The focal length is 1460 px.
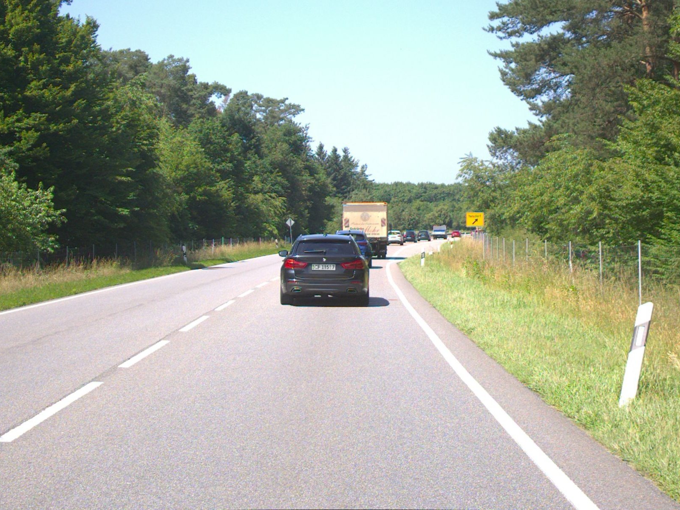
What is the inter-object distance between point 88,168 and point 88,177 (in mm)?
677

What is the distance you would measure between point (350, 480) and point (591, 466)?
1691 millimetres

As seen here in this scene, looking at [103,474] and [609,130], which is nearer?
[103,474]

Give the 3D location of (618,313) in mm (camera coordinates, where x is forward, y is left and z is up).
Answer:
(21141, -4035, -848)

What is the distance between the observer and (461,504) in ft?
27.0

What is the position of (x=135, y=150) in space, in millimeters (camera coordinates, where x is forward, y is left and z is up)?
(67441, 9453, 4811)

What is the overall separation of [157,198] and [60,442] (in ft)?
213

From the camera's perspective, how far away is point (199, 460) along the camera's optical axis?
9.74 metres

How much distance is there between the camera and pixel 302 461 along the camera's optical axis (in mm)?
9638

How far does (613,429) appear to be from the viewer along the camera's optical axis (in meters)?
10.8

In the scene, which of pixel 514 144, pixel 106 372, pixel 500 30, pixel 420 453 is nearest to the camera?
pixel 420 453

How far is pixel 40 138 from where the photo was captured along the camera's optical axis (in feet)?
181

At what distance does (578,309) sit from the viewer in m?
24.8

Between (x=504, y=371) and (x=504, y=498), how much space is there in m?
7.67

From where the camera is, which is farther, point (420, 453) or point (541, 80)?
point (541, 80)

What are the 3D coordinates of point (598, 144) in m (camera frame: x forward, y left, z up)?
(55.86, -9.92, 4.23)

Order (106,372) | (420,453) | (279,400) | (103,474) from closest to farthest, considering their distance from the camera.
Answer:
(103,474), (420,453), (279,400), (106,372)

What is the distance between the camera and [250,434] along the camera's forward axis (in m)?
11.1

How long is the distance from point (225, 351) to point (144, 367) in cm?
221

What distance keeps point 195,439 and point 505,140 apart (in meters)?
50.5

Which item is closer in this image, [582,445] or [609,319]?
[582,445]

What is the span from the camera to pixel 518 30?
73163 mm

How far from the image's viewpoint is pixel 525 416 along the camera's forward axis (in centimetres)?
1209
